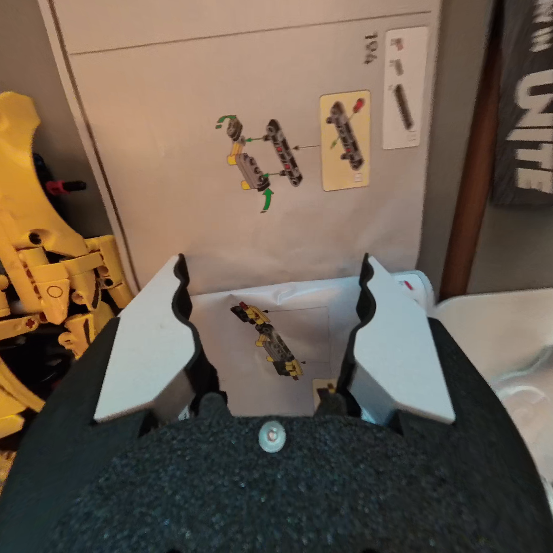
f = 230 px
Please identify which of the spot at pixel (392, 112) and the spot at pixel (453, 266) is nearest the camera.
spot at pixel (392, 112)
Next, the distance between the spot at pixel (24, 481) and the spot at pixel (394, 271). In inches, please.
7.1
What is the distance between the camera and the spot at pixel (200, 30)? In inches, please.
4.6
Depth-wise, which is further back, the spot at pixel (394, 271) or the spot at pixel (289, 120)?
spot at pixel (394, 271)
i need the depth for the spot at pixel (495, 164)
In inches, please.
5.5
